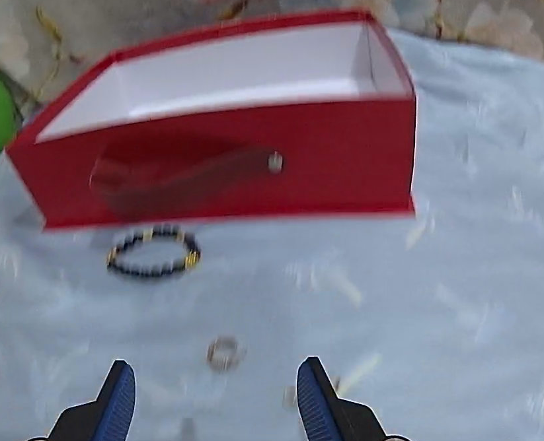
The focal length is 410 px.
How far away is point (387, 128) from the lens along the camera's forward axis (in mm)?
251

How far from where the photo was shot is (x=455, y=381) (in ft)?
0.58

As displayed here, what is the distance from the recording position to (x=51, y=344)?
0.22m

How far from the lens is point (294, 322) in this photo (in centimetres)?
22.2

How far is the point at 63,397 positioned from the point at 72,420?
0.458 feet

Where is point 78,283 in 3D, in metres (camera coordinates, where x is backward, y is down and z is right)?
(-0.269, 0.044, -0.139)

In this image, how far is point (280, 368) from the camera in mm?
198

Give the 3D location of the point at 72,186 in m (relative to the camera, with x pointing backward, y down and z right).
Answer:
(-0.312, -0.032, -0.164)

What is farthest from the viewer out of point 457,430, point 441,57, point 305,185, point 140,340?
point 441,57

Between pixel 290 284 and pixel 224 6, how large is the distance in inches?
17.71

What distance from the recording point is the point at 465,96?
0.41 meters

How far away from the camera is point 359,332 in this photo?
210 millimetres

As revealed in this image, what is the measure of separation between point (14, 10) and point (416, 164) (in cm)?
62.2

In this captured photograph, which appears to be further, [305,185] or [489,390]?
[305,185]

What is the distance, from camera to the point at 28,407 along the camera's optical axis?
184 mm

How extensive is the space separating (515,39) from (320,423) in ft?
2.04

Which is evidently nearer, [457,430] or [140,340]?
[457,430]

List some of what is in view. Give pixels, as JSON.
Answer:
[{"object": "silver ring", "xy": [224, 353]}]
